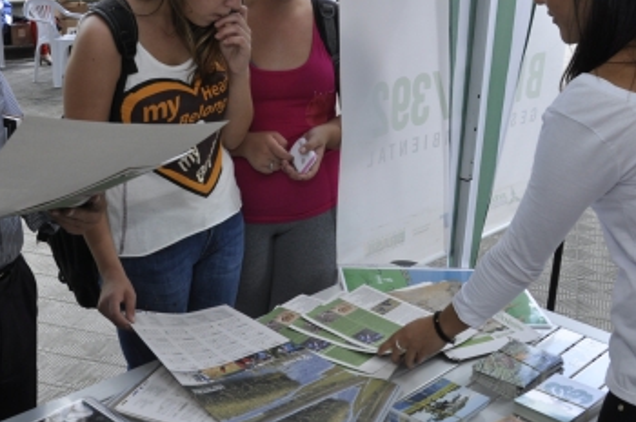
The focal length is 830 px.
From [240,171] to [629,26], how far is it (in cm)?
114

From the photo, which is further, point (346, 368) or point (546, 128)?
point (346, 368)

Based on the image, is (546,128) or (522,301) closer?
(546,128)

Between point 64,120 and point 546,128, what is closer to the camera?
point 64,120

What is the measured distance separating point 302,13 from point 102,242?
35.0 inches

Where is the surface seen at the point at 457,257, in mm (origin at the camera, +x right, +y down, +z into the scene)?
(461, 154, 2885)

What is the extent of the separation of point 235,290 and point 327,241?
383 millimetres

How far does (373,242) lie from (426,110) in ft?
1.43

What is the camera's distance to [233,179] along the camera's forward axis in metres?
2.08

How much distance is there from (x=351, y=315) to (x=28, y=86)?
23.8 feet

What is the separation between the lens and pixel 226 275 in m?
2.07

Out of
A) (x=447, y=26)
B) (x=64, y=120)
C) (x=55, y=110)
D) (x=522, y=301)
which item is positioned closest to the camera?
(x=64, y=120)

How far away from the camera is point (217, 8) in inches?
72.1

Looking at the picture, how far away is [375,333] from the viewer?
1.80 meters

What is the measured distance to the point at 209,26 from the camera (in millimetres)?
1895

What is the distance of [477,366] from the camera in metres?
1.68

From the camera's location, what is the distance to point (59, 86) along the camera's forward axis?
8.18m

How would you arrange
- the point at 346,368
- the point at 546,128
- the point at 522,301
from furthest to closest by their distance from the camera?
the point at 522,301
the point at 346,368
the point at 546,128

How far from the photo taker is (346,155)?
7.66ft

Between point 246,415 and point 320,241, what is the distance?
3.19 feet

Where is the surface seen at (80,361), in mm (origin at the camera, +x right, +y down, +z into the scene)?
(-972, 616, 3366)

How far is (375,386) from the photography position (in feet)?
5.24

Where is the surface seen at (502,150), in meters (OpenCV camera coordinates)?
(0.61, -0.21, 2.87)
